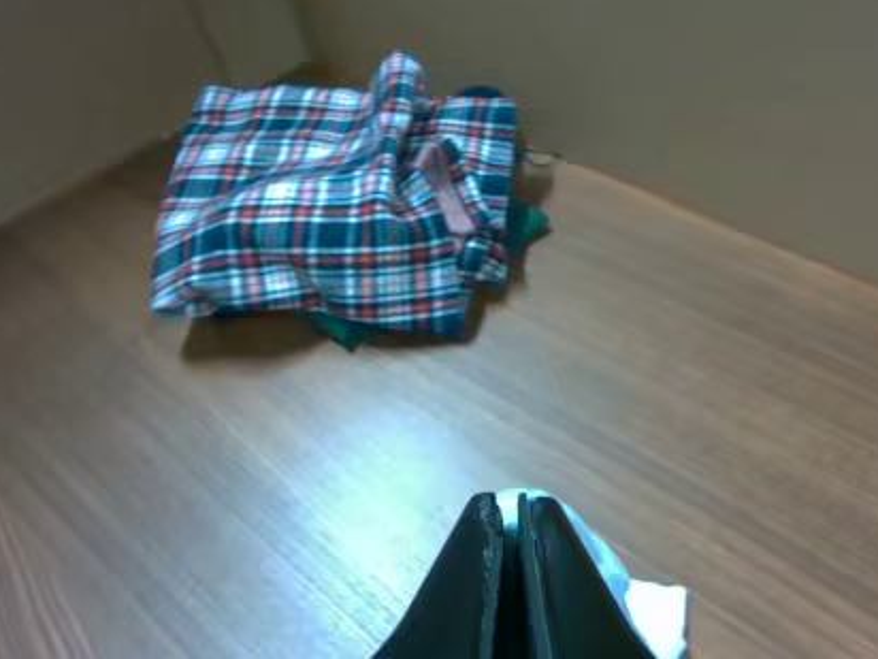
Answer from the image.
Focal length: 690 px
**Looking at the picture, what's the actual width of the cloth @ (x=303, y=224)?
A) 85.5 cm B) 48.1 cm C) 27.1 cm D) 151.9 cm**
C

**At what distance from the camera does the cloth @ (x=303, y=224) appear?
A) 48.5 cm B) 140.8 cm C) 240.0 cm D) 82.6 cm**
A

